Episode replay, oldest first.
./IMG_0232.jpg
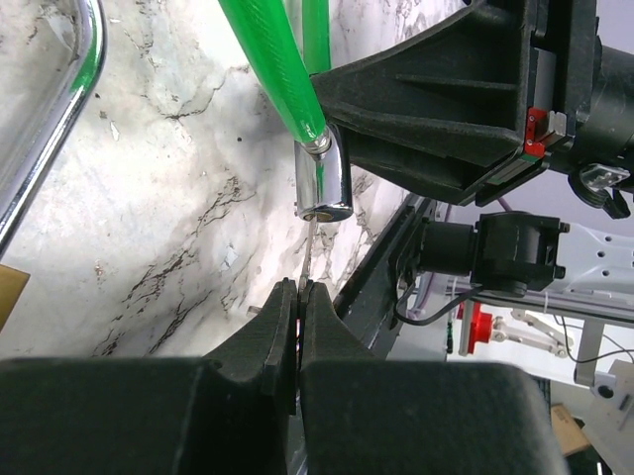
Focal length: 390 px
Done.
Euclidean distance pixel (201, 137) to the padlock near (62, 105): 5.6 cm
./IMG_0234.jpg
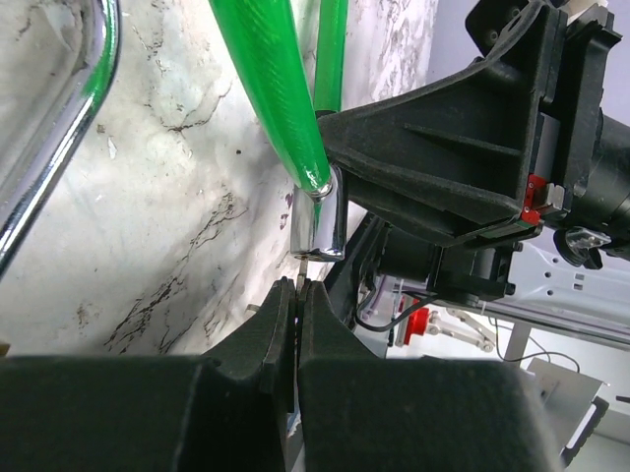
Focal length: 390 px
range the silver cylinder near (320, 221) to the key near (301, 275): 2.3 cm
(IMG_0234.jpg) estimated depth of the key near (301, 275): 14.8 cm
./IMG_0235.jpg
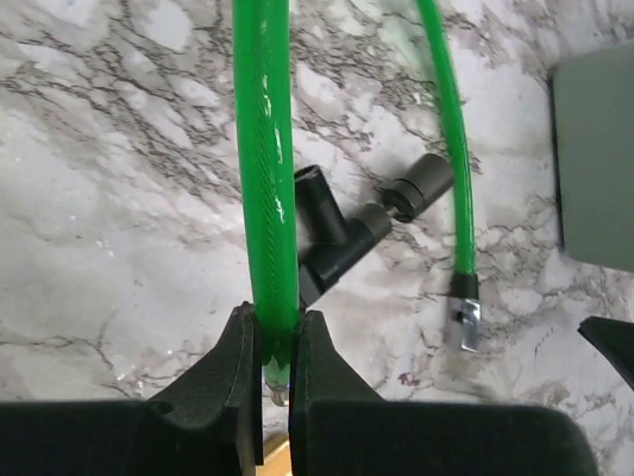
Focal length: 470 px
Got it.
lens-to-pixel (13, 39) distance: 17.8 cm
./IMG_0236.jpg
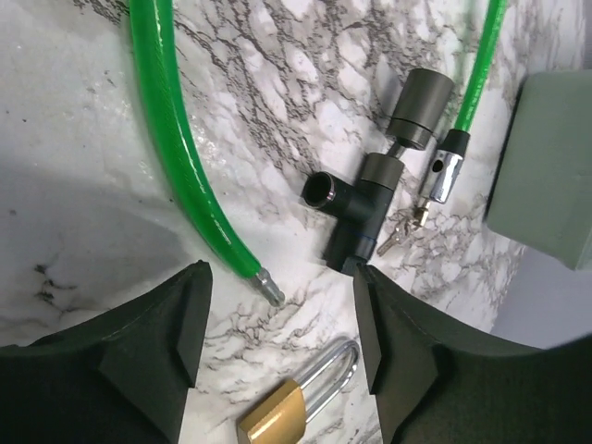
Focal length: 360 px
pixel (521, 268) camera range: 79.7 cm
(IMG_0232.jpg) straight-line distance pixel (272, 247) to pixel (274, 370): 12.4 cm
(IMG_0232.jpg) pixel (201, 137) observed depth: 14.1 cm
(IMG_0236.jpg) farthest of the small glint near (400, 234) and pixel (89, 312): the small glint near (400, 234)
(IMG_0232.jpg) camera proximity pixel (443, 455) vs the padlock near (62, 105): pixel (443, 455)
